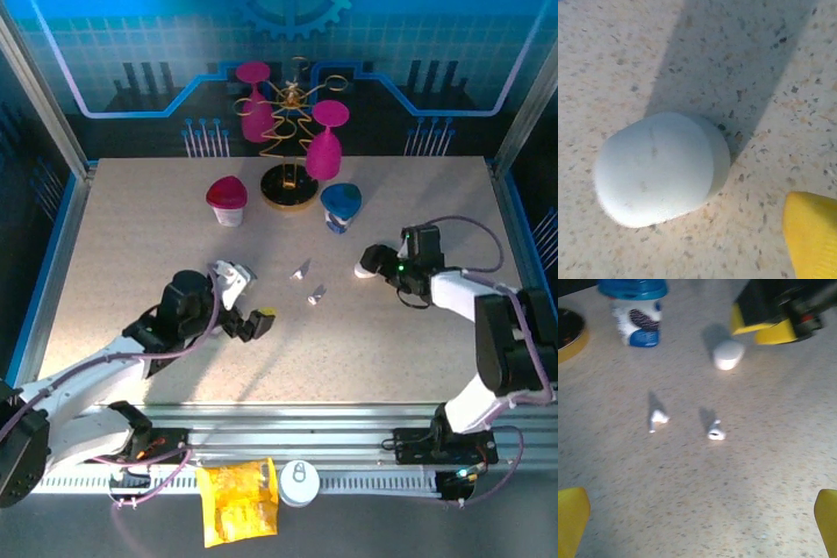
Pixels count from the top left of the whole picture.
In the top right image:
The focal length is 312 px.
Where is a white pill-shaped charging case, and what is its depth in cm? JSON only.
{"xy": [661, 167], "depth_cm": 11.8}
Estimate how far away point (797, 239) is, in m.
0.085
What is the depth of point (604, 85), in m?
0.172
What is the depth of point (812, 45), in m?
0.118
